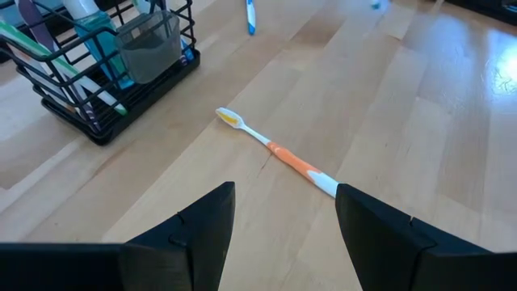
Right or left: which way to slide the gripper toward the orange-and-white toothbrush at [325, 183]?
right
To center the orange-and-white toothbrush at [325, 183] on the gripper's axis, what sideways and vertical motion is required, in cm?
5 cm right / 6 cm down
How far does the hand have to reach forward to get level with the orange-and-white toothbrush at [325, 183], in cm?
around 13 cm
